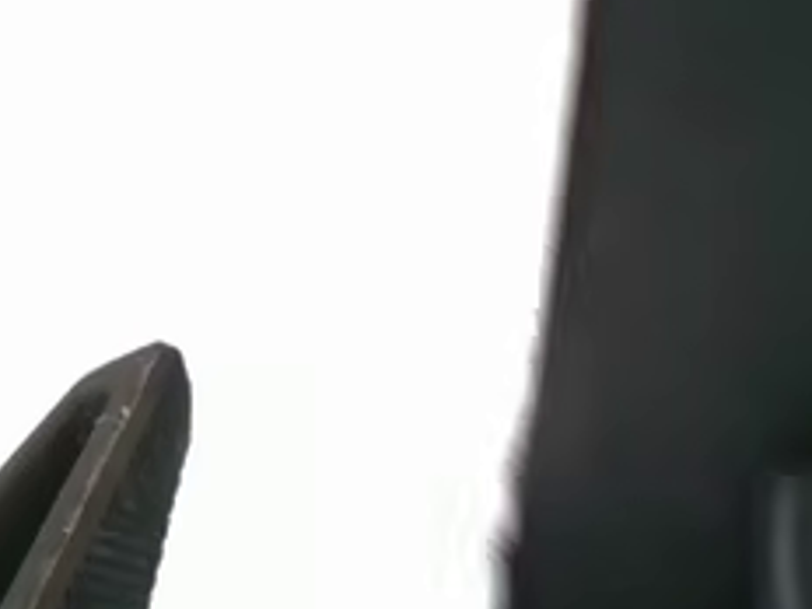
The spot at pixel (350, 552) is 0.0 cm above the tabletop.
